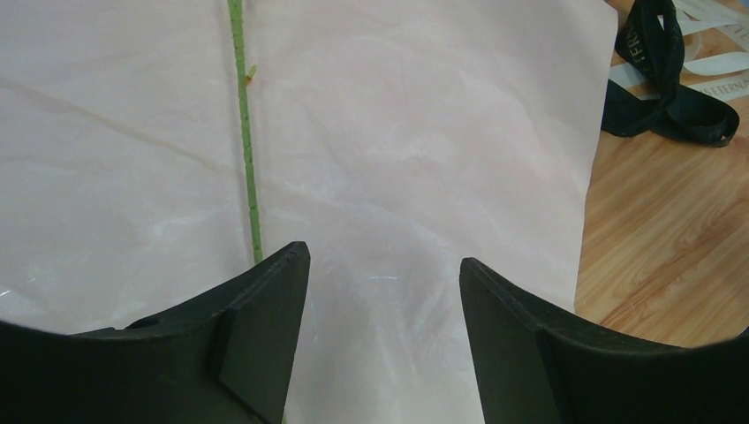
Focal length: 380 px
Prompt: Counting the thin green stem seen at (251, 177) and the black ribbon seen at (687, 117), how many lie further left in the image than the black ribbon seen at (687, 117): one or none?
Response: one

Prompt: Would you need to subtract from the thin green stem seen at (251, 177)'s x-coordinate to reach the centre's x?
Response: no

